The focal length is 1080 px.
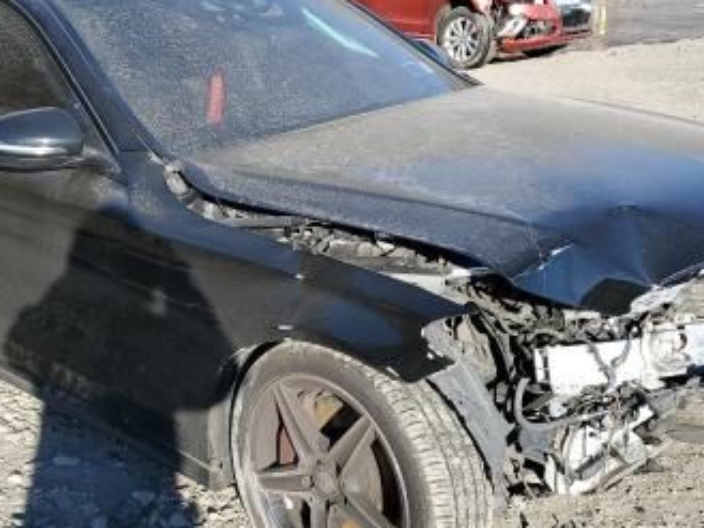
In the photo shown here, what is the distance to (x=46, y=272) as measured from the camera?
328 centimetres

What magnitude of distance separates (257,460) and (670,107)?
7183mm

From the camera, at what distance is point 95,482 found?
11.3ft

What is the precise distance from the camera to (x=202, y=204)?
2.93m

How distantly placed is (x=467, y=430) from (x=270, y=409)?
0.55 m

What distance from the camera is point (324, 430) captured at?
2.84m

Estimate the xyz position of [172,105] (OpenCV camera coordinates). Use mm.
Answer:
(-545, -480, 3255)

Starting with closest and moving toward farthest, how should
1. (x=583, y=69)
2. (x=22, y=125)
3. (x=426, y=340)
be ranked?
(x=426, y=340) < (x=22, y=125) < (x=583, y=69)

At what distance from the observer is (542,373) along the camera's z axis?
260 cm

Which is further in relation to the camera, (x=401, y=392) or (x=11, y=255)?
(x=11, y=255)

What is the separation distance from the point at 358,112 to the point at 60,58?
0.98 meters

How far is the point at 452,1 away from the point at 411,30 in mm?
650

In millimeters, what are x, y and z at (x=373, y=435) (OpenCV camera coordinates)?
(52, 422, 2698)

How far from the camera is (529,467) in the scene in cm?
274

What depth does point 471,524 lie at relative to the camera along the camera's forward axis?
2.63 m

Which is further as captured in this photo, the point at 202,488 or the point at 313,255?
the point at 202,488

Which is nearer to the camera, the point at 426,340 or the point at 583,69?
the point at 426,340

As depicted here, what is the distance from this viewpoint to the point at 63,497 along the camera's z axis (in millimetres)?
3358

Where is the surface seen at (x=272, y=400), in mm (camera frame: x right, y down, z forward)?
(-209, 359, 2850)

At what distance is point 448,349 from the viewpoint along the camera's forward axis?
254 centimetres

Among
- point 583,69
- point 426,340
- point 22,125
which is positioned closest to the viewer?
point 426,340

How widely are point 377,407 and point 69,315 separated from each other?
3.70 ft

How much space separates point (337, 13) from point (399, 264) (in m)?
1.89
